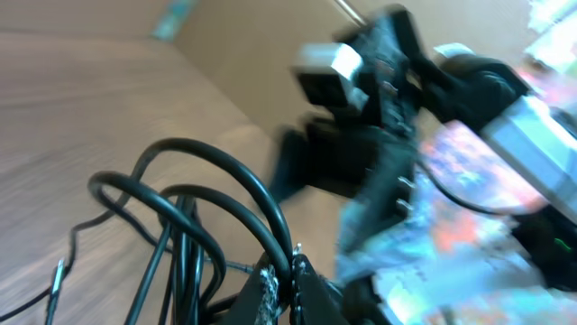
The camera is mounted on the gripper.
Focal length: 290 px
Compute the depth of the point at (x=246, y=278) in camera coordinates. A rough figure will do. The point at (x=246, y=278) lies at roughly 509 millimetres from the camera.
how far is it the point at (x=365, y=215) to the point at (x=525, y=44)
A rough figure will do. Going straight from the point at (x=365, y=215) to the point at (x=525, y=44) covers 882 millimetres.
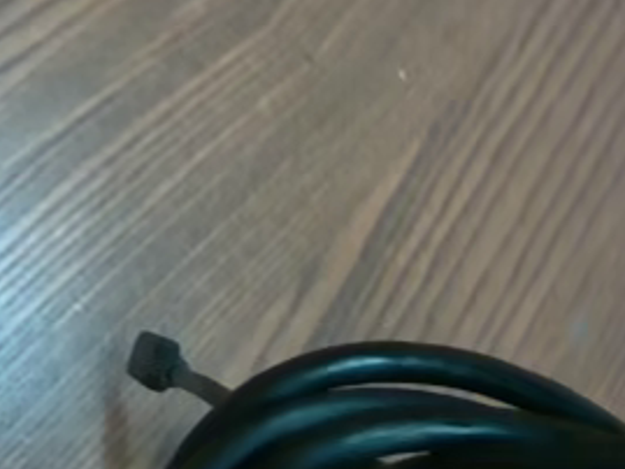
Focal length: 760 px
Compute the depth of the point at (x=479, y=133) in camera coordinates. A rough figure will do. The point at (x=479, y=133) lies at roughly 317 millimetres from the camera.
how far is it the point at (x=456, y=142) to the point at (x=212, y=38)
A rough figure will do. Going straight from the point at (x=456, y=142) to the point at (x=212, y=38) covers 104 millimetres.
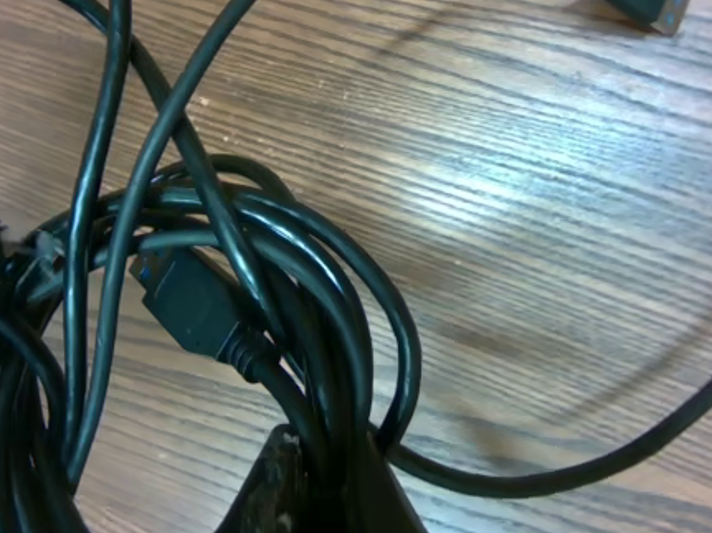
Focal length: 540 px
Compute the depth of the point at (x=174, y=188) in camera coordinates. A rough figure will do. The point at (x=174, y=188) lies at roughly 109 millimetres from the camera.
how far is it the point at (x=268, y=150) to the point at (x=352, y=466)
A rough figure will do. Going straight from the point at (x=268, y=150) to the point at (x=352, y=466) covers 170 millimetres.
